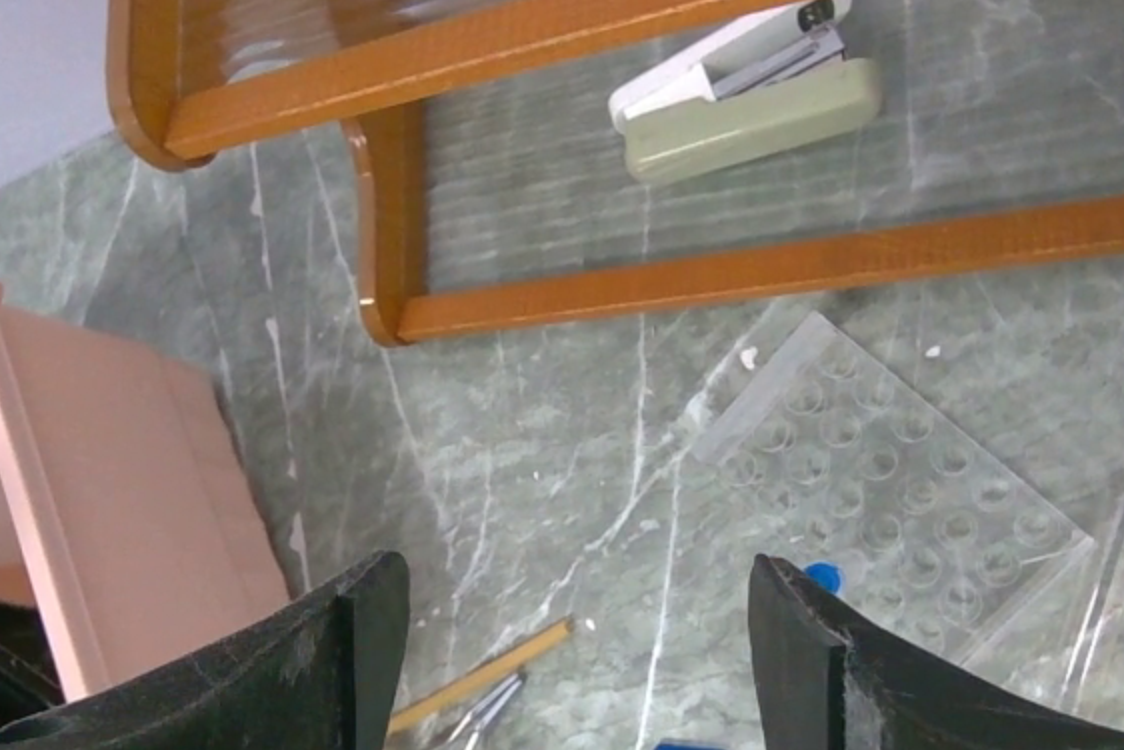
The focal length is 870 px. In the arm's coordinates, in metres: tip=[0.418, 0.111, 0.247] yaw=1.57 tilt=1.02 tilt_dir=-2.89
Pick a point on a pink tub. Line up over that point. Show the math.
Pink tub: pixel (131, 449)
Spot straight below the gripper: (815, 567)
Gap right in the image ≈ -0.291 m
Gap up in the image ≈ 0.055 m
Image right, in the arm's axes = (cos(yaw), sin(yaw)) = (cos(1.57), sin(1.57)) = (0.001, 1.000)
Image up, in the arm's axes = (-sin(yaw), cos(yaw)) = (-1.000, 0.001)
Move = gap right × image right + gap up × image up = -0.291 × (0.001, 1.000) + 0.055 × (-1.000, 0.001) = (-0.055, -0.291) m
New position = tip + move = (0.418, 0.111) + (-0.055, -0.291) = (0.363, -0.180) m
Length of the move = √((-0.055)² + (-0.291)²) = 0.296 m
Lined up to begin with (within 0.02 m)? 0.296 ≥ 0.02, so no
